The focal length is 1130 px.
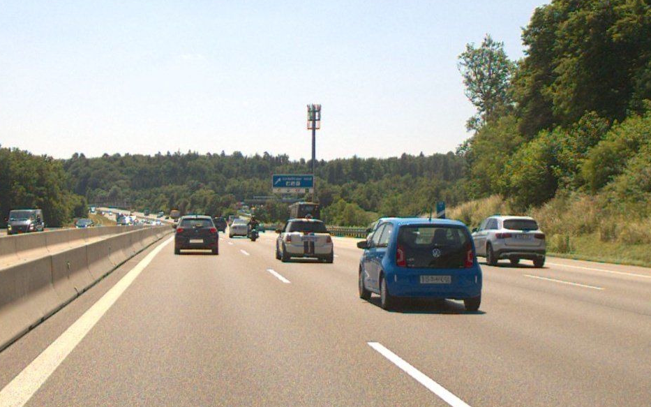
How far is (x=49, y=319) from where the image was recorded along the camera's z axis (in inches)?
616

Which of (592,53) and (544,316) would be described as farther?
(592,53)

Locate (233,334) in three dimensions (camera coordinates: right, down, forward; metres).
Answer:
(-1.17, 1.58, 14.16)

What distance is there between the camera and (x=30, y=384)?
9813mm

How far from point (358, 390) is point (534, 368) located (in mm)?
2475

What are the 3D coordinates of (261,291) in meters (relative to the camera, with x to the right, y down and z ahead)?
(-1.27, 1.65, 22.07)

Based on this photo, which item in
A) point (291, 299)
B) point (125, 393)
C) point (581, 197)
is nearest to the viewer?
point (125, 393)

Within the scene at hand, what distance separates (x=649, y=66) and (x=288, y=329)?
195 ft

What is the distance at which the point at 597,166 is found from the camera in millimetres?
62940

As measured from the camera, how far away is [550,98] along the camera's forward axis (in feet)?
251

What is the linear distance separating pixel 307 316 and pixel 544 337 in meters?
3.78

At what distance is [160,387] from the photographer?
9.89 m

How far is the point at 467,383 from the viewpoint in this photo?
10.4 metres

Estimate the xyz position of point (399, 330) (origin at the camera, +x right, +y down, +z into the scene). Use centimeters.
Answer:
(95, 158, 1479)

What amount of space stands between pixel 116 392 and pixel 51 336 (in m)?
4.26

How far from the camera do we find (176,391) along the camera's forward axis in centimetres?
954

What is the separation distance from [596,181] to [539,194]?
9.89 m

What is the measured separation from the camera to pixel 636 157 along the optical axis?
60.9 meters

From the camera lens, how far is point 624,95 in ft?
235

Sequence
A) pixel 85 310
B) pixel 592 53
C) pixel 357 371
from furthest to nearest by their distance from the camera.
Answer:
1. pixel 592 53
2. pixel 85 310
3. pixel 357 371

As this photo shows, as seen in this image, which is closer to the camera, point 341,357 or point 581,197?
point 341,357

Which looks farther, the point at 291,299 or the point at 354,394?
the point at 291,299

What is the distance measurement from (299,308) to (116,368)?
7.67 m
